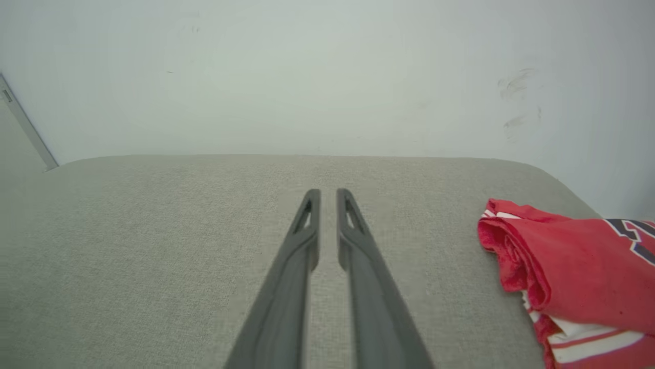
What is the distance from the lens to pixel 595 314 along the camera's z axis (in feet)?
0.60

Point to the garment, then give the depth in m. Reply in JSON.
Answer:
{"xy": [572, 266], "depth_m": 0.212}

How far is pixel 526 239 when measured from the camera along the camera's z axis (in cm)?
23.2

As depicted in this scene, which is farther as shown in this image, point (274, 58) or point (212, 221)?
point (274, 58)

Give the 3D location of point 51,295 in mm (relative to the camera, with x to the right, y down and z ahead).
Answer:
(-296, 123, 251)

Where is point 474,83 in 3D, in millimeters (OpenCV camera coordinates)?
(337, -224, 558)

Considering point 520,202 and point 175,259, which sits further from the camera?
point 520,202

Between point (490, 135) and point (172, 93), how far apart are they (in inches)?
32.79

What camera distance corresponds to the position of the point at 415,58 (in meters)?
0.55

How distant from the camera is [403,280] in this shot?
9.92 inches

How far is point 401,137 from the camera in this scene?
644 millimetres

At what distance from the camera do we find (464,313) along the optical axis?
22.3 cm

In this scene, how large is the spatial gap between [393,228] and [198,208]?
0.28 metres

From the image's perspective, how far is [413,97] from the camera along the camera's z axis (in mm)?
592

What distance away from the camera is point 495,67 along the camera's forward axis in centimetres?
53.6

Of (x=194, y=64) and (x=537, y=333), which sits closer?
(x=537, y=333)

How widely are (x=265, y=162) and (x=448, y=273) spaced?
37.0 cm

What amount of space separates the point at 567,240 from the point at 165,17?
833 millimetres
